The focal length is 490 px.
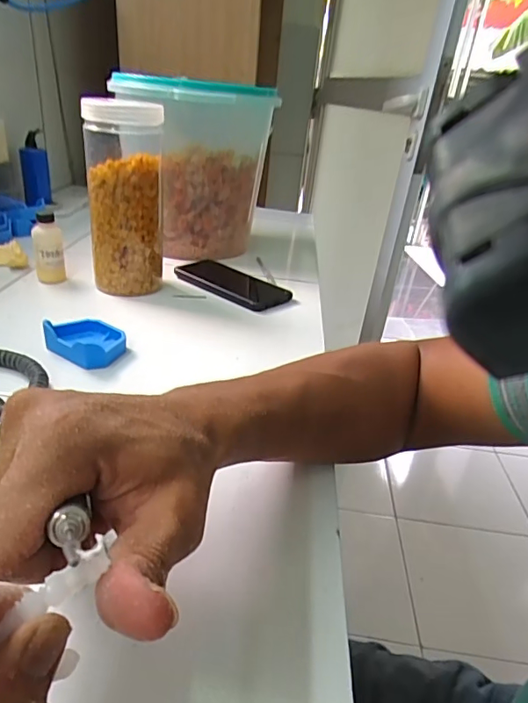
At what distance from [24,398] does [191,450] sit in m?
0.07

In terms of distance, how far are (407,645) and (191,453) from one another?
1.14 m

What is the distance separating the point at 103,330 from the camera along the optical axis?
1.679 feet

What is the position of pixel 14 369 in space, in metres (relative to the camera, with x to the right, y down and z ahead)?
(-0.226, 0.017, 0.436)

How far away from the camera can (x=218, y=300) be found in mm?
661

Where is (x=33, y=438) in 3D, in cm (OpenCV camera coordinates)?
(-8.3, 3.2, 17.2)

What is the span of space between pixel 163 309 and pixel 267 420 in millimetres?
376

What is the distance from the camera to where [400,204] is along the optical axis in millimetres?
1386

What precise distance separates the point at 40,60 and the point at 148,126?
2.056 ft

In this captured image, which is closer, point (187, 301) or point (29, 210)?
point (187, 301)

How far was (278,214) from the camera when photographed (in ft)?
3.94

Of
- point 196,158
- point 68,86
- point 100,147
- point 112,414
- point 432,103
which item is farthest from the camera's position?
point 432,103

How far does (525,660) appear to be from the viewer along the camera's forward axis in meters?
1.11

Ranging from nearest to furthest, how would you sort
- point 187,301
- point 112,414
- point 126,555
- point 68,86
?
point 126,555 < point 112,414 < point 187,301 < point 68,86

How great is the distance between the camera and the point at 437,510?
1.44m

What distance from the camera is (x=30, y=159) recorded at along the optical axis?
3.156ft

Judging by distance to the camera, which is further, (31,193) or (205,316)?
(31,193)

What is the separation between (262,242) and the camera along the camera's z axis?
990 mm

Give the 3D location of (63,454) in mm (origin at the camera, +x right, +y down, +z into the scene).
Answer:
(-72, 37, 170)

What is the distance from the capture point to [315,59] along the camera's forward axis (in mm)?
2530

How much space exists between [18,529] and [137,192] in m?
0.49

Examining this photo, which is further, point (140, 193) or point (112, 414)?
point (140, 193)

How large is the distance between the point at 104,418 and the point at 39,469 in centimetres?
3.3
